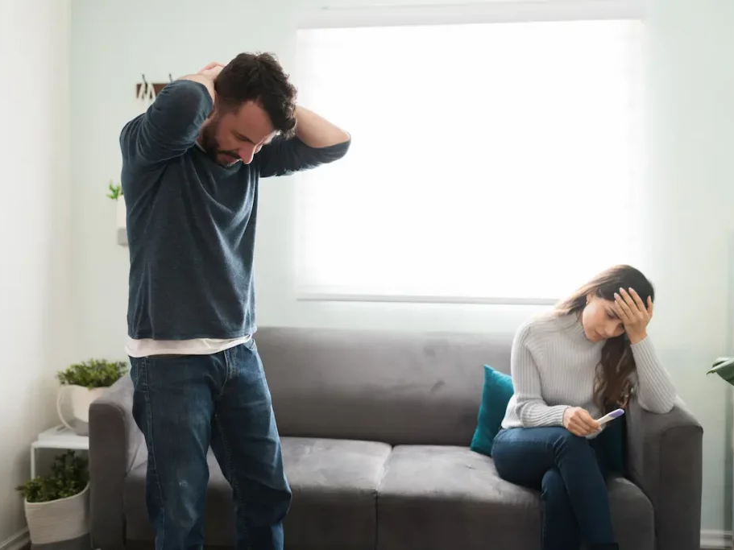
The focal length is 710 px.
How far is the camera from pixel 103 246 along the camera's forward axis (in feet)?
10.2

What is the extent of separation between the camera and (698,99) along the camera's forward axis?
2.81 metres

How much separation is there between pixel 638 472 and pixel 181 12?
2.53 meters

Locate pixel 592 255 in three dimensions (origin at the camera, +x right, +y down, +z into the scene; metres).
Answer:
(0.90, -0.08, 2.85)

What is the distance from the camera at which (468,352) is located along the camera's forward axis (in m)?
2.73

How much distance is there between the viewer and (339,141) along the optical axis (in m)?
1.65

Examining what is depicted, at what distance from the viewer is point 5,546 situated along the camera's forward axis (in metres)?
2.59

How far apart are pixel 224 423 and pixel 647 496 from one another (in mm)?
1285

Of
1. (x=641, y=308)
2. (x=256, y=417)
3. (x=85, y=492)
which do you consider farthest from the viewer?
(x=85, y=492)

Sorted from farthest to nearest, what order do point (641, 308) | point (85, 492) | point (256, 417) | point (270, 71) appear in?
point (85, 492), point (641, 308), point (256, 417), point (270, 71)

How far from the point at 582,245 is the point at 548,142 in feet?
1.42

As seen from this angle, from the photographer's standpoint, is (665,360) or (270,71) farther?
(665,360)

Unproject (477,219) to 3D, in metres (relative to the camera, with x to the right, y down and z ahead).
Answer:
(0.45, -0.23, 2.91)

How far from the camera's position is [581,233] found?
285cm

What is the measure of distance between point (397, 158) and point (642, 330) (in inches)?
48.6

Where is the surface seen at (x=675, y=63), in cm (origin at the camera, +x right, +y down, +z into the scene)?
(122, -84, 282)

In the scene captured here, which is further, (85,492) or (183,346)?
(85,492)

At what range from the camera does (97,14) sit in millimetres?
3078

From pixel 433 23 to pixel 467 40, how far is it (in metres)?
0.16

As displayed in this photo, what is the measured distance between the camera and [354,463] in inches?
90.8

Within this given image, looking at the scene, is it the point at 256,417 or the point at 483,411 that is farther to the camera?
the point at 483,411

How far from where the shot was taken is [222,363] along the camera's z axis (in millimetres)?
1546

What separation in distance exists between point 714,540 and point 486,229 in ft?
4.93
